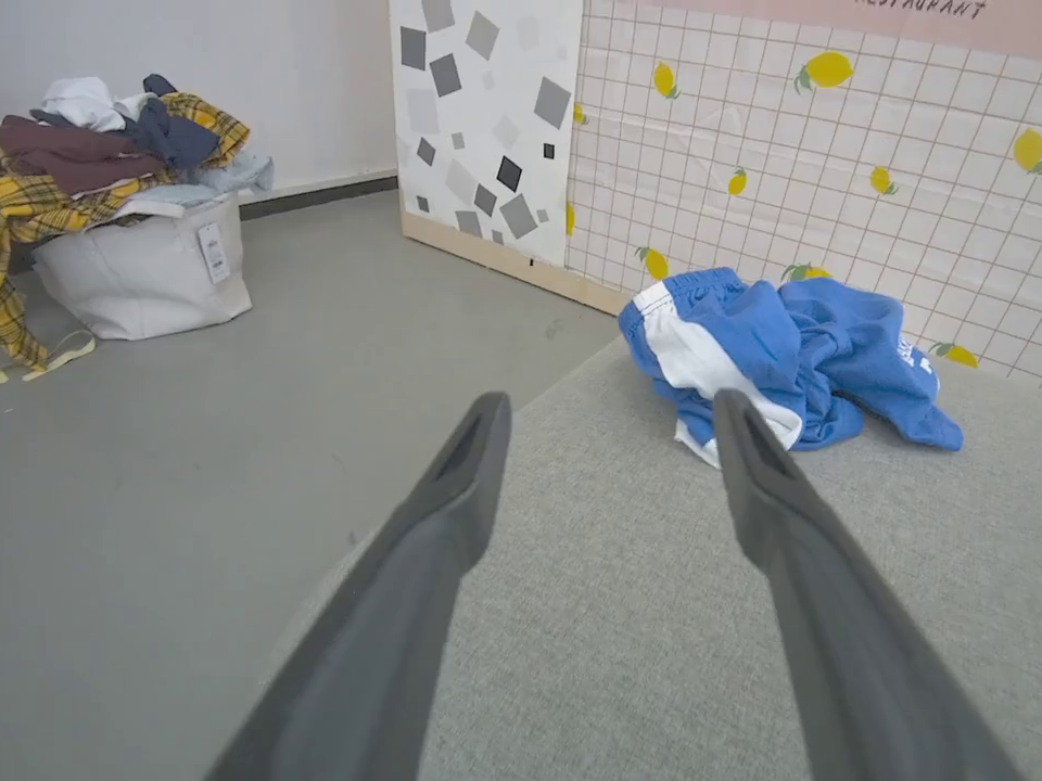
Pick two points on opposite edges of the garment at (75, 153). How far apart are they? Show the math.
Actual size ≈ 10.6 cm
Edges: (67, 194), (80, 128)
Size in pixels = √((80 − 67)² + (194 − 128)²) = 67 px
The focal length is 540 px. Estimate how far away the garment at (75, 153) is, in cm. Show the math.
Distance from the camera = focal length × actual size ÷ size in pixels = 540 × 10.6 ÷ 67 = 85.4 cm
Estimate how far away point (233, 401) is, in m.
0.915
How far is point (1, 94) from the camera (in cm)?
100.9
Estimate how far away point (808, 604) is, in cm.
7.1
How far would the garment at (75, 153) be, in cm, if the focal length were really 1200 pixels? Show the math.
Distance from the camera = focal length × actual size ÷ size in pixels = 1200 × 10.6 ÷ 67 = 189.9 cm
